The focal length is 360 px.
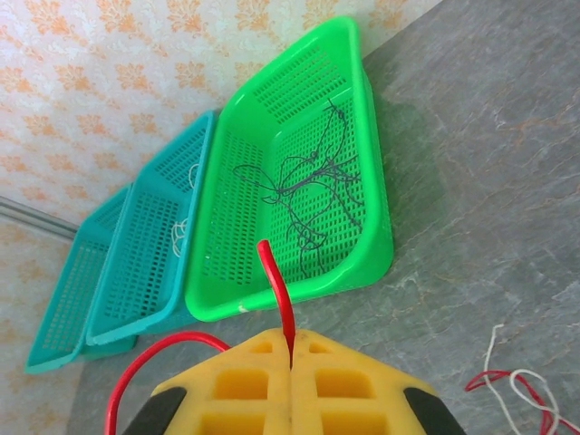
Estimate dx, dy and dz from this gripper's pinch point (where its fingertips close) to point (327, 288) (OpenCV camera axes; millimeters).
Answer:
(27, 24, 190)

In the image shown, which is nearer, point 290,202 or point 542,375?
point 542,375

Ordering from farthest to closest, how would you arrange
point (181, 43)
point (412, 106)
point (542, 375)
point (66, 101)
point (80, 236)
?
point (80, 236)
point (66, 101)
point (181, 43)
point (412, 106)
point (542, 375)

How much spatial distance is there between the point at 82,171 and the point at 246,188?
1.387 ft

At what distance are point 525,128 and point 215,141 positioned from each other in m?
0.396

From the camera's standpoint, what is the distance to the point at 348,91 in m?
0.520

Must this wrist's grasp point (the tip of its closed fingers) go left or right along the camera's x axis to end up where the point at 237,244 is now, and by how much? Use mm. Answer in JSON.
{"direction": "left", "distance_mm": 76}

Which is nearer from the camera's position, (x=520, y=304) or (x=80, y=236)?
(x=520, y=304)

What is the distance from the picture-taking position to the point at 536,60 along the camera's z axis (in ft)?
1.145

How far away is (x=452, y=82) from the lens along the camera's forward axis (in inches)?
16.04

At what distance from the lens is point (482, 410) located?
259mm

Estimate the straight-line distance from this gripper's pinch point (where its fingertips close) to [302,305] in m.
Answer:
0.331

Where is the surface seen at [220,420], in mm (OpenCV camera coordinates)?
(-12, 34, 58)

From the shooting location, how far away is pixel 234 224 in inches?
19.39

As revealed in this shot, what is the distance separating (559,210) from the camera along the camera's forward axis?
0.280m

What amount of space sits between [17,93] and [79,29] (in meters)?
0.183

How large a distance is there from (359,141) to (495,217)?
13.8cm

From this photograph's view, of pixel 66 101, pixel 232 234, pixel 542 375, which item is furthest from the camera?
pixel 66 101

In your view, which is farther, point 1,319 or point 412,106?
point 1,319

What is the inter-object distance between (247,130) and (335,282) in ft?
1.226

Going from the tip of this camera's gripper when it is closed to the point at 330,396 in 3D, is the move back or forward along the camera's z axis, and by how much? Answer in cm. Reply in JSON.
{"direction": "back", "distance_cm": 2.2}

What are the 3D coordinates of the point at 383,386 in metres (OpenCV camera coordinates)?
(0.016, 0.031, 0.064)

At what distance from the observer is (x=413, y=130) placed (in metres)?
0.417

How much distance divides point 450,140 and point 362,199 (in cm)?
11.4

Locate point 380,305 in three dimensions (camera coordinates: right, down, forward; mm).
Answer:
(86, 90, 350)

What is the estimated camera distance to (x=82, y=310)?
76.9 cm

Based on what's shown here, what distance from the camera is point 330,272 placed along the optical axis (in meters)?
0.285
